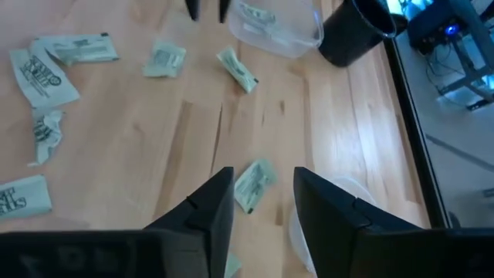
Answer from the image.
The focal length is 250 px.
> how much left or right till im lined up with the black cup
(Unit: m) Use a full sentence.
Centering the tool tip on the black cup calls for a sideways translation of 0.158m right.
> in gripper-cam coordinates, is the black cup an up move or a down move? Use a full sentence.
To line up on the black cup, the camera view shows the gripper should go up.
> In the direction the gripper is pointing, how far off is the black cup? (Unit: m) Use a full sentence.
The approach-axis offset between the TCP and the black cup is 0.309m.
